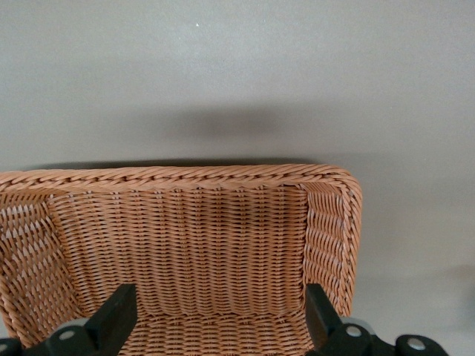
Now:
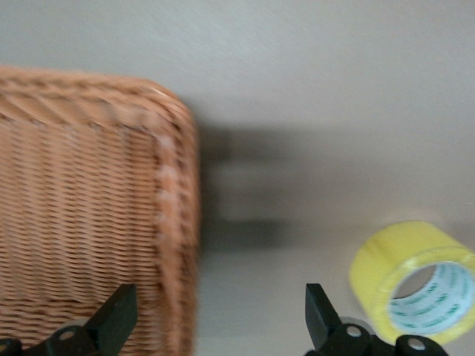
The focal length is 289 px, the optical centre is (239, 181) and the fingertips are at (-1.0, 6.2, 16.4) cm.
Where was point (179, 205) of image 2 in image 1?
[347, 245]
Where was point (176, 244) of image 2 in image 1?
[342, 272]
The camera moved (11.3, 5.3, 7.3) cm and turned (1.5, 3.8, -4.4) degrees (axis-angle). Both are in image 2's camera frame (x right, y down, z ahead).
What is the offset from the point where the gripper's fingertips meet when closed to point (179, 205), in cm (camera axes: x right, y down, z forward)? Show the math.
Match in image 1: (347, 245)
Lens distortion: small
Without the rotation = (347, 245) rotated by (-1.5, -3.8, 4.4) degrees = (321, 259)
Parallax in x = 321 − 179 = 142 px
Pixels from centre = 321 − 239 = 82 px
Depth = (focal length × move right − pixels from centre × move ahead) ÷ parallax = (289 × 11.3 − 82 × 7.3) ÷ 142 = (3265.7 − 598.6) ÷ 142 = 2667.1 ÷ 142 = 18.8 cm
Right of the camera = (x − centre x) × depth ÷ focal length = (179 − 239) × 18.8 ÷ 289 = -3.9 cm
Down from the camera = (y − centre y) × depth ÷ focal length = (205 − 181) × 18.8 ÷ 289 = 1.6 cm
From the fingertips = (right, down, depth) − fingertips = (-3.9, 1.6, 18.8) − (-1.0, 6.2, 16.4) = (-2.9, -4.6, 2.4) cm
Would the fingertips close on that exact spot? no
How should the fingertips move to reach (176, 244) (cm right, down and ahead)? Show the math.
Match in image 1: (342, 272)
Lens distortion: small
Without the rotation = (342, 272) rotated by (-1.5, -3.8, 4.4) degrees = (314, 285)
Parallax in x = 314 − 176 = 138 px
Pixels from centre = 314 − 239 = 75 px
Depth = (focal length × move right − pixels from centre × move ahead) ÷ parallax = (289 × 11.3 − 75 × 7.3) ÷ 138 = (3265.7 − 547.5) ÷ 138 = 2718.2 ÷ 138 = 19.7 cm
Right of the camera = (x − centre x) × depth ÷ focal length = (176 − 239) × 19.7 ÷ 289 = -4.3 cm
Down from the camera = (y − centre y) × depth ÷ focal length = (244 − 181) × 19.7 ÷ 289 = 4.3 cm
From the fingertips = (right, down, depth) − fingertips = (-4.3, 4.3, 19.7) − (-1.0, 6.2, 16.4) = (-3.3, -1.9, 3.3) cm
Would the fingertips close on that exact spot? no
